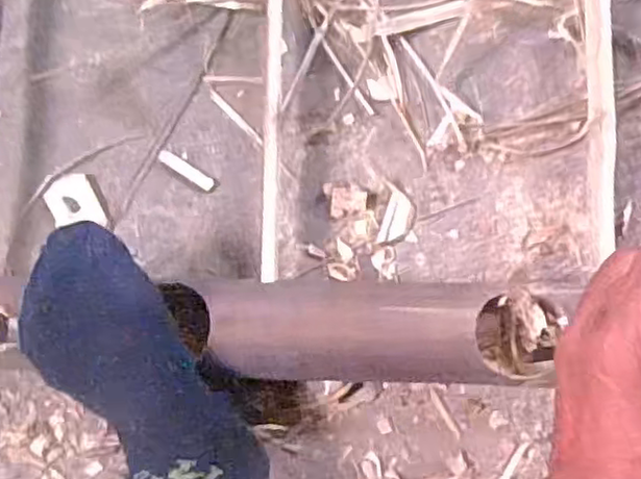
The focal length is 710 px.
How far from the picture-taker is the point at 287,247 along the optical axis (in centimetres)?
54.8

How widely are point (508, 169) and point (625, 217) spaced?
0.300 ft

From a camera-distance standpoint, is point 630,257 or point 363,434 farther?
point 363,434

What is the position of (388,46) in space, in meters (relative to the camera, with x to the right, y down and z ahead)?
(0.052, -0.150, 0.557)

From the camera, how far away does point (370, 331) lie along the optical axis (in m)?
0.47

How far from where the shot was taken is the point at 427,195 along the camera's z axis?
0.55 m

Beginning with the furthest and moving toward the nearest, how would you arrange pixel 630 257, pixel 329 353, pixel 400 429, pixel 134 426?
pixel 400 429, pixel 329 353, pixel 134 426, pixel 630 257

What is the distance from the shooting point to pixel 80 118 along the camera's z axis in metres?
0.58

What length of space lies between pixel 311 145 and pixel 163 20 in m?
0.16

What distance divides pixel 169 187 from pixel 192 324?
0.457 ft

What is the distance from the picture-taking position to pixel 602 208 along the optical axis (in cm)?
48.8

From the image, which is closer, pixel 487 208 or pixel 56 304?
pixel 56 304

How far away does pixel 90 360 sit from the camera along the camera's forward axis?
1.444 ft

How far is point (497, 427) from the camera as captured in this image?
1.699ft

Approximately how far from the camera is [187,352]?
460 mm

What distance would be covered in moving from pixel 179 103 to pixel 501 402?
0.34 metres

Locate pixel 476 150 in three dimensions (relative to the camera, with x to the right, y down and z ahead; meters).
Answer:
(0.118, -0.067, 0.541)

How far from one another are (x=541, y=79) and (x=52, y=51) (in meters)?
0.39

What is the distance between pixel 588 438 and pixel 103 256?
29.7cm

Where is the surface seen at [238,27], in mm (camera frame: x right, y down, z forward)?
(-65, -168, 567)

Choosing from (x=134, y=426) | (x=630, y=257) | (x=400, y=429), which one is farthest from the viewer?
(x=400, y=429)

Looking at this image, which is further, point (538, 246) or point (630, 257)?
point (538, 246)

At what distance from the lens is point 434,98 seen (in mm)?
554
